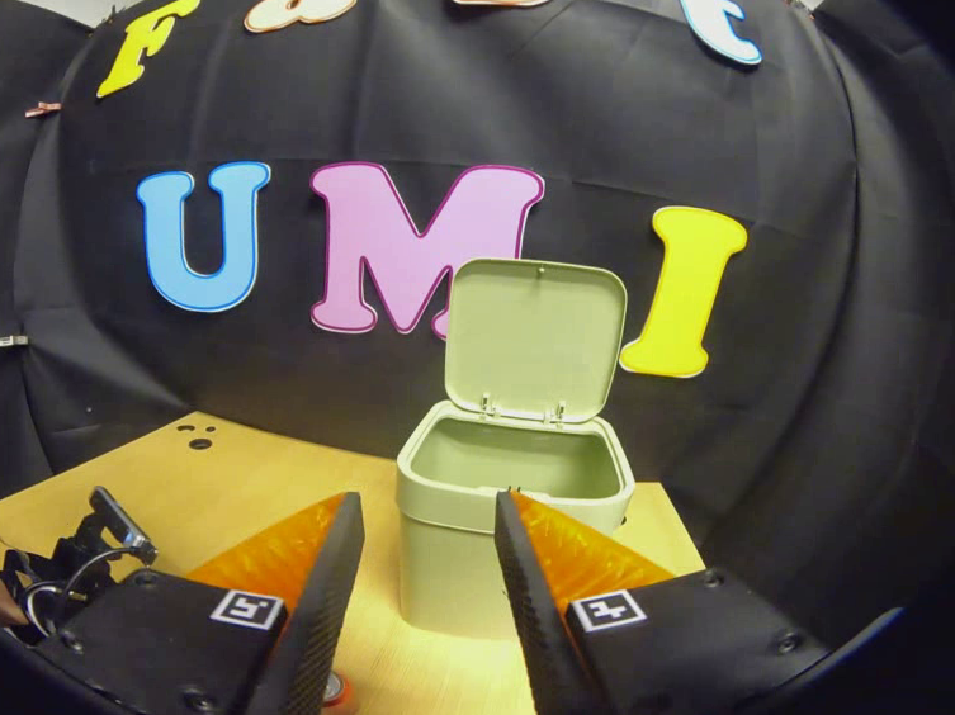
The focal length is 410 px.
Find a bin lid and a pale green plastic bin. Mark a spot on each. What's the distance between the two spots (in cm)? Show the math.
Bin lid: pixel (534, 311), depth ≈ 43.0 cm
Pale green plastic bin: pixel (516, 431), depth ≈ 46.6 cm
Difference across the image ≈ 16.3 cm
Depth difference = 46.6 - 43.0 = 3.6 cm
Distance = √(difference across the image² + depth difference²) = √(16.3² + 3.6²) = 16.7 cm
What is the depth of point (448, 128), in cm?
52.3
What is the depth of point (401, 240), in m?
0.594
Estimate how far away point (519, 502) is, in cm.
13.7
